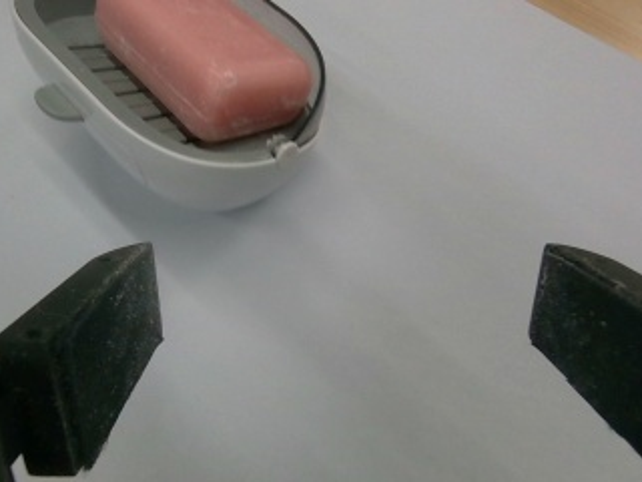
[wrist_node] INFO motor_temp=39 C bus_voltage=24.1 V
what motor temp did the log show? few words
39 C
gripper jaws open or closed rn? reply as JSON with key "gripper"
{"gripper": "open"}
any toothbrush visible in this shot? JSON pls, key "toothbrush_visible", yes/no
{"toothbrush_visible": "no"}
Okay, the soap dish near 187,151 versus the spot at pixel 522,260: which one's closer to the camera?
The soap dish near 187,151
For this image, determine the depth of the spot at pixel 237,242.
~18.8 centimetres
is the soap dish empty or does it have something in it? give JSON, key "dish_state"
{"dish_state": "has something in it"}
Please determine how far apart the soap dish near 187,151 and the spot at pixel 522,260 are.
~14.2 centimetres
